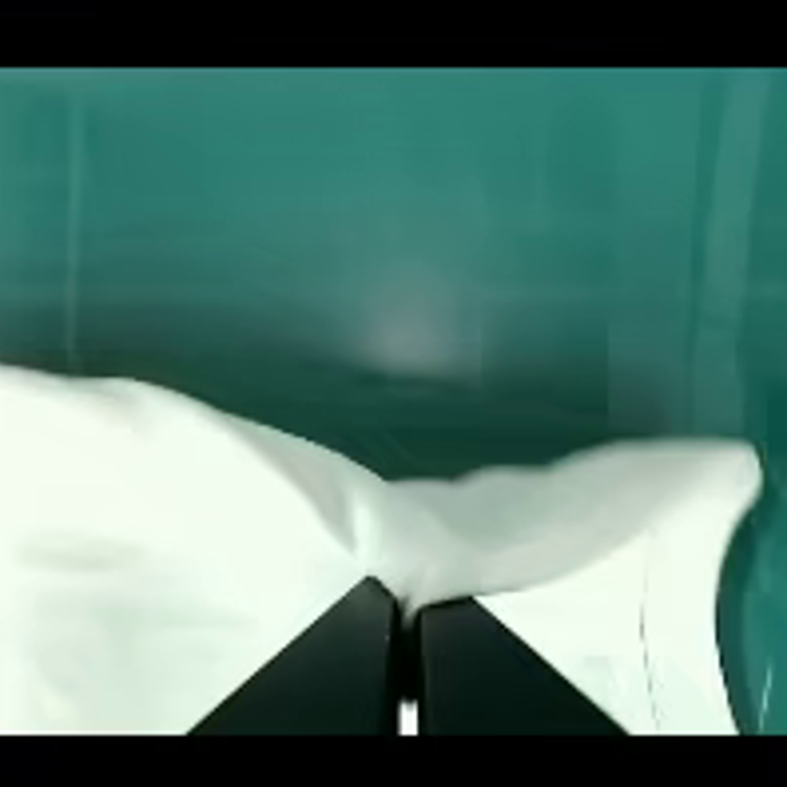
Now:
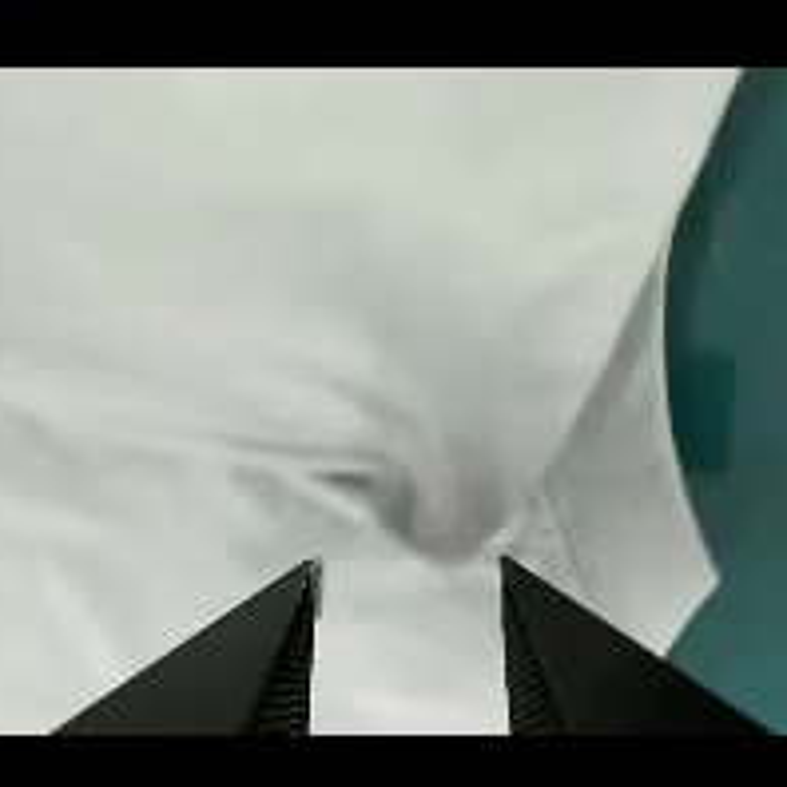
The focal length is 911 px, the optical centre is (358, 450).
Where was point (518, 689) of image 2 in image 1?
on the gripper
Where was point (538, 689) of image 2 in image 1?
on the gripper
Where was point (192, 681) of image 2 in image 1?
on the gripper
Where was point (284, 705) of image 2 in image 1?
on the gripper
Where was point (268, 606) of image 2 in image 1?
on the gripper
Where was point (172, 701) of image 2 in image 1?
on the gripper
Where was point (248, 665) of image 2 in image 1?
on the gripper
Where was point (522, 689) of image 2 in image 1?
on the gripper
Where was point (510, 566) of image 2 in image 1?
on the gripper
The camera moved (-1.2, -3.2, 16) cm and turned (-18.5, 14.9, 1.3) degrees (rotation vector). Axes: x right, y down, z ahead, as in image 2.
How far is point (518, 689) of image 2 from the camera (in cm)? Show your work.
Same point in image 1: it moves with the camera, so can't triangulate
Estimated depth ~ 14.9 cm
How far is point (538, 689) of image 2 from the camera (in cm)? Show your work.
Same point in image 1: it moves with the camera, so can't triangulate
Estimated depth ~ 13.4 cm
